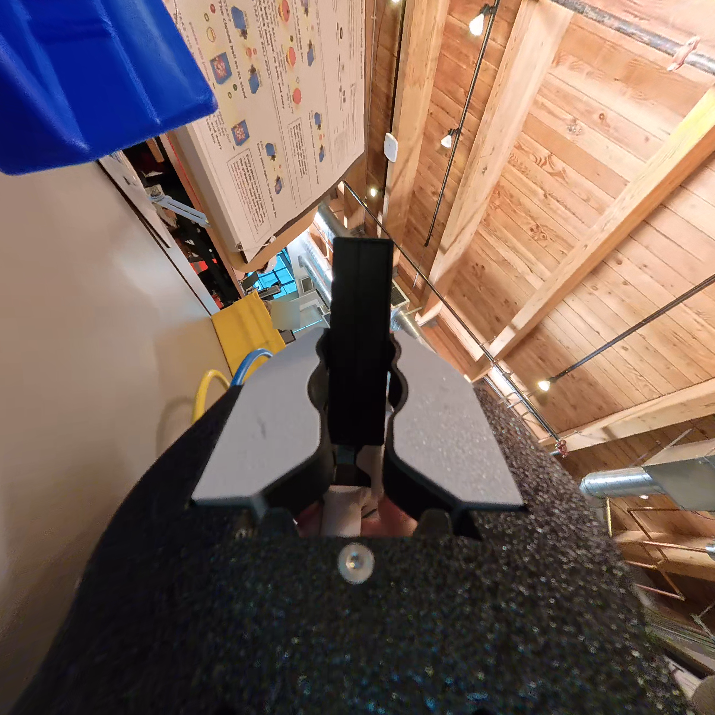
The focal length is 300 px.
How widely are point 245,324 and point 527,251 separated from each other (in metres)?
3.281

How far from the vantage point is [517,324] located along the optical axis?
10.036ft

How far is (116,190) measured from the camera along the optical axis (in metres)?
0.355

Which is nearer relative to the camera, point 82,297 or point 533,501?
point 533,501

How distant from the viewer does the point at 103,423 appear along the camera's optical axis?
0.132m

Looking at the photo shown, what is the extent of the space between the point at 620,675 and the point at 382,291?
0.344 ft

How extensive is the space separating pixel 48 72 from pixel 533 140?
11.064 feet

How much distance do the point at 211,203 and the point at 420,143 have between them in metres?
4.143

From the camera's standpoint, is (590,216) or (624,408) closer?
(590,216)

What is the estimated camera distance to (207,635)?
41mm

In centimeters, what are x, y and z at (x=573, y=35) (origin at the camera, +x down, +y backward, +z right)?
(-217.2, -202.2, 145.7)

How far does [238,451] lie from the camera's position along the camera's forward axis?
0.072 m

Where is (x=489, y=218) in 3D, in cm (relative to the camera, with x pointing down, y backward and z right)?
(-151.1, -325.0, 143.0)

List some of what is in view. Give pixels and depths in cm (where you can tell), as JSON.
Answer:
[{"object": "yellow cord", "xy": [203, 387]}, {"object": "black switch", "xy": [360, 329], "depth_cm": 11.9}, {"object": "poster board", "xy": [294, 116], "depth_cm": 46.5}, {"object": "beige table", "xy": [77, 348], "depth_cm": 14.1}, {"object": "blue cord", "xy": [247, 359]}]

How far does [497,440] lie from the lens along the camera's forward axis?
0.246ft

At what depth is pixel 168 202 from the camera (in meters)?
0.494

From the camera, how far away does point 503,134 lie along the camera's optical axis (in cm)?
251.1

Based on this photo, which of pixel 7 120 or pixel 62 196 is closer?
pixel 7 120
